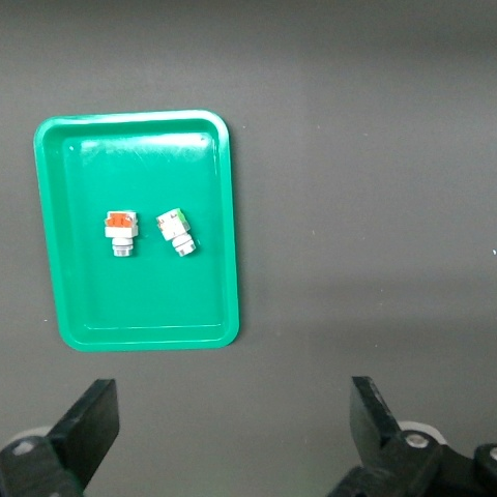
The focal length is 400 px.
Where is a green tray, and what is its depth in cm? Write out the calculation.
Location: (146, 163)
Opposite edges: (130, 114), (143, 349)
Span in pixels = √((143 − 130)² + (349 − 114)²) = 235 px
True span ≈ 33.0 cm
Depth = focal length × true span / span in pixels = 400 × 33.0 / 235 = 56.2 cm
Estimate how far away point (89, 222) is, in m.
0.582
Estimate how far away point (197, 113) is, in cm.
52.8
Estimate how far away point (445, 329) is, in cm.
59.7
